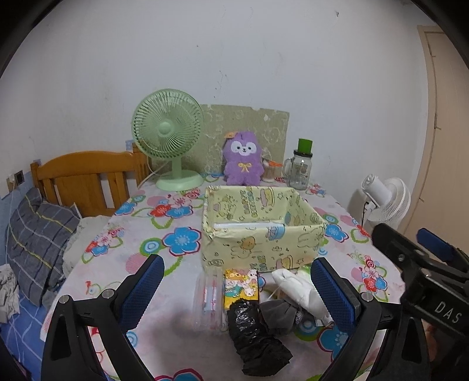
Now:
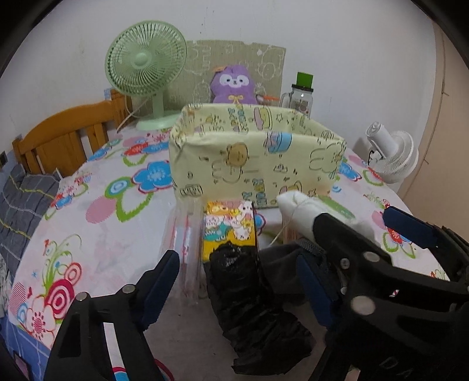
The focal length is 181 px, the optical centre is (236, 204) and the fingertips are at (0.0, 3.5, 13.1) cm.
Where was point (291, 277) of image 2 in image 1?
[279, 319]
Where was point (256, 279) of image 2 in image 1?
[258, 320]
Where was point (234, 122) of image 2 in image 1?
[244, 201]
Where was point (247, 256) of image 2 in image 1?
[253, 307]
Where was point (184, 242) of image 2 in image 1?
[212, 297]
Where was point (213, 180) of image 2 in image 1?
[231, 257]
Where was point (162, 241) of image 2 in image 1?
[195, 294]
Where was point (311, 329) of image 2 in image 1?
[290, 348]
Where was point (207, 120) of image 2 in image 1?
[223, 199]
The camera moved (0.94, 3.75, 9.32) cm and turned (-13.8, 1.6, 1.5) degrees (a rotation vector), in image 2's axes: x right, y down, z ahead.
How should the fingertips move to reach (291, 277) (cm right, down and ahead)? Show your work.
Same point in image 1: (279, 319)
Lens distortion: too large to triangulate
Depth ≈ 11.8 cm
Right of the camera ≈ 3.9 cm
Down from the camera ≈ 5.2 cm
Offset = (right, down, depth) - fingertips = (3.9, 5.2, 11.8) - (0.0, 3.5, 13.1) = (3.9, 1.7, -1.3) cm
If I closed now, would that point be between the fingertips? maybe
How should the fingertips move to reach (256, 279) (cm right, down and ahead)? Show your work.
Same point in image 1: (258, 320)
Lens distortion: too large to triangulate
Depth ≈ 12.1 cm
Right of the camera ≈ 1.4 cm
Down from the camera ≈ 5.4 cm
Offset = (right, down, depth) - fingertips = (1.4, 5.4, 12.1) - (0.0, 3.5, 13.1) = (1.4, 1.9, -1.0) cm
If I closed now, would that point be between the fingertips? maybe
